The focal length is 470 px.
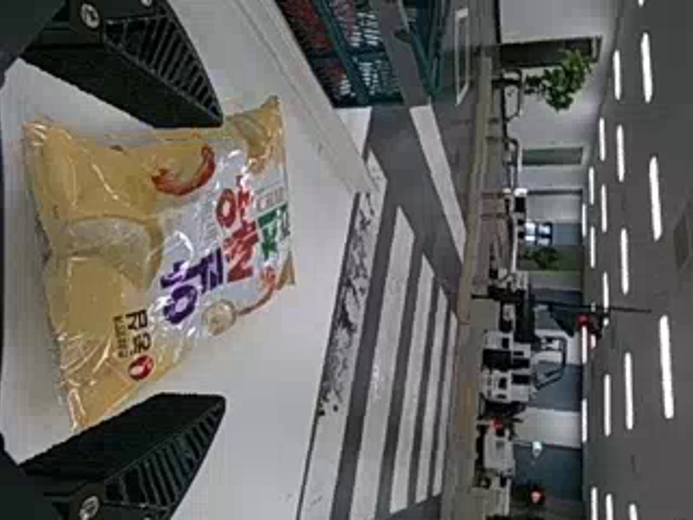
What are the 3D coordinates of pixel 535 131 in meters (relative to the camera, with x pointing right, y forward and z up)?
(4.768, 11.351, 3.246)

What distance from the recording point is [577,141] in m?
11.288

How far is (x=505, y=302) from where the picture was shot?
28.187 feet

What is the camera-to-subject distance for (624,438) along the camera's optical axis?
7.531 metres

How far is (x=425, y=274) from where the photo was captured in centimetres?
450.2

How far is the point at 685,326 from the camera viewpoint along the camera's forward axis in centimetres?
485.0

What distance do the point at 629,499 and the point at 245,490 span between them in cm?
873.9

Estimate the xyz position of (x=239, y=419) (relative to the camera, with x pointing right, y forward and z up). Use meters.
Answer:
(-0.110, 0.505, -0.166)

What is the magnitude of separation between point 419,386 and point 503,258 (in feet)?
19.682

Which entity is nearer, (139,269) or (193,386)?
(139,269)

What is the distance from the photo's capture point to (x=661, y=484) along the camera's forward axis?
17.773 feet

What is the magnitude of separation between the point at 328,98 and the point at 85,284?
44.2 centimetres

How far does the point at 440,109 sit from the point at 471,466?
5228 millimetres

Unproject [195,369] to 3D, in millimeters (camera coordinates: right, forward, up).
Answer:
(-134, 441, -99)

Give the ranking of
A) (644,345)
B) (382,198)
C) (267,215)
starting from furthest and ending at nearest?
(644,345) → (382,198) → (267,215)

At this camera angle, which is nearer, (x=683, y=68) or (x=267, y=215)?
(x=267, y=215)

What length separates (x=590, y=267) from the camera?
36.450 feet

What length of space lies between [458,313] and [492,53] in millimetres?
5700

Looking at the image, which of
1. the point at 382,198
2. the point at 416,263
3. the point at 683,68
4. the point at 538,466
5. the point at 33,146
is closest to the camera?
the point at 33,146

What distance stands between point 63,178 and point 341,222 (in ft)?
1.619

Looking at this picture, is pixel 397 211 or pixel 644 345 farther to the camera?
pixel 644 345

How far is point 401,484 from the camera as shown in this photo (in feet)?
13.061

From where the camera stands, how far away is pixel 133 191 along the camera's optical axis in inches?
11.23
